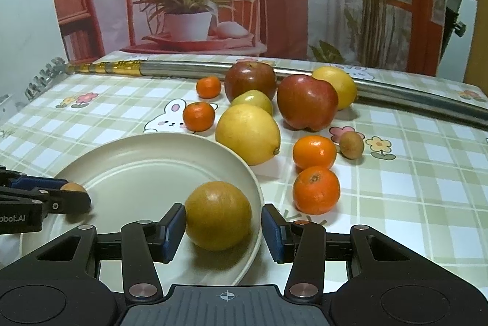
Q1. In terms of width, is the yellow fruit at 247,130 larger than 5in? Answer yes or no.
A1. no

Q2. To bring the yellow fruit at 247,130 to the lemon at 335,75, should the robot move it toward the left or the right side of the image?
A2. right

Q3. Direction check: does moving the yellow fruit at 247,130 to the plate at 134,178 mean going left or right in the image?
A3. left

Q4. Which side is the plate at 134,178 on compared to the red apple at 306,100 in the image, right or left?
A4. left

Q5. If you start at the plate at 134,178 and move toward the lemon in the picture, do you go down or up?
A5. up

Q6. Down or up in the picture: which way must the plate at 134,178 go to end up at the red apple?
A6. up

